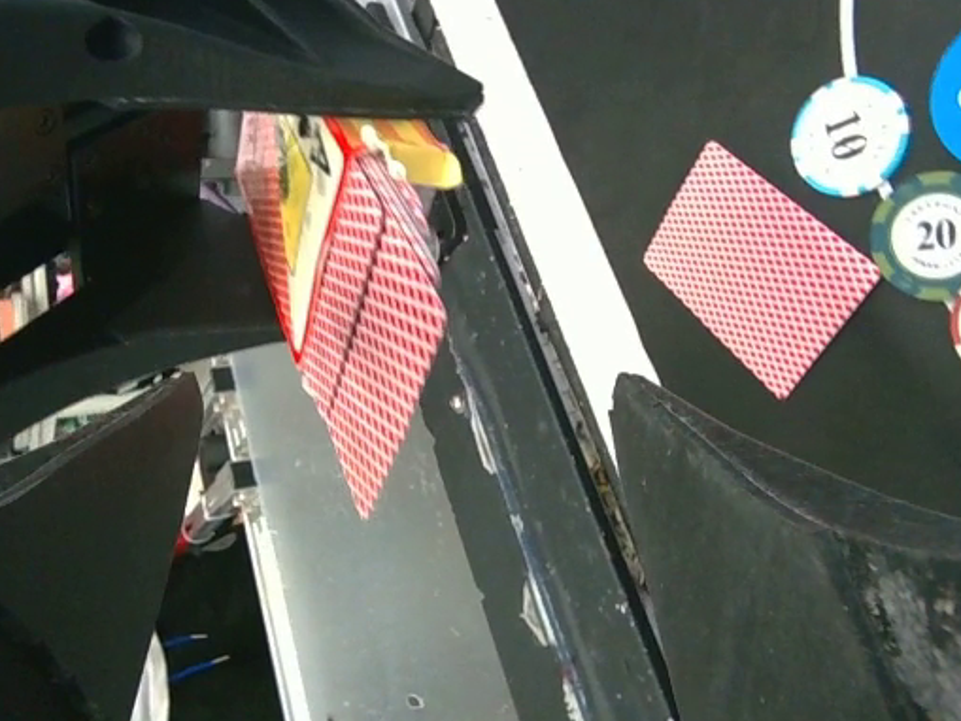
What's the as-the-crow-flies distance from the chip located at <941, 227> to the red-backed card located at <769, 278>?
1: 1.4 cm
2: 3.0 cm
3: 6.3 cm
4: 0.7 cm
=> 3
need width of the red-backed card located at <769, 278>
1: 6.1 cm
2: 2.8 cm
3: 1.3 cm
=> 1
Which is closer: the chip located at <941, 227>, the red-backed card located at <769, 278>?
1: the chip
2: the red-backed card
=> 1
